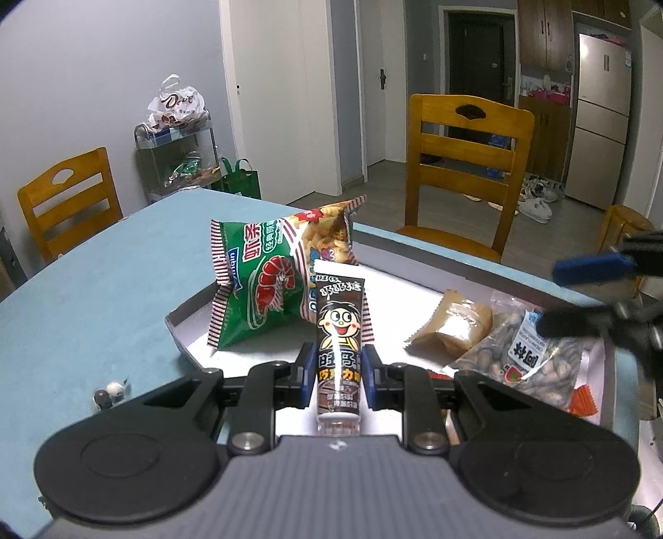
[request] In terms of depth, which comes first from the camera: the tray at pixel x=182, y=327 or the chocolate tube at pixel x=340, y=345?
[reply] The chocolate tube
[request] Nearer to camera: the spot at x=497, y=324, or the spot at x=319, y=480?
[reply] The spot at x=319, y=480
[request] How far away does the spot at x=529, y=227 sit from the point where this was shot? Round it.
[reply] ~191 centimetres
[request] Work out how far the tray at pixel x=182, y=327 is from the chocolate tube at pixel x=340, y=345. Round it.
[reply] ~15 centimetres
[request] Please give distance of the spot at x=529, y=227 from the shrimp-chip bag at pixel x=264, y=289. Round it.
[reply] ~226 centimetres
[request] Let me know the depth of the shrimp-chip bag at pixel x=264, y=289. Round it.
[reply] ~21 centimetres
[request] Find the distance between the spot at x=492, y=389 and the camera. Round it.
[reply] ~8 centimetres
